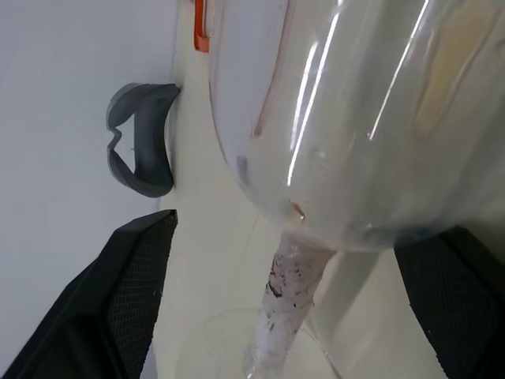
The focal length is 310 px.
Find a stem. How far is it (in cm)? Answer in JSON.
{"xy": [289, 291], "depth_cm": 10.0}
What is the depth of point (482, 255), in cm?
6.5
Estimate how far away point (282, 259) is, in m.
0.094
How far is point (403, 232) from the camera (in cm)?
7.1
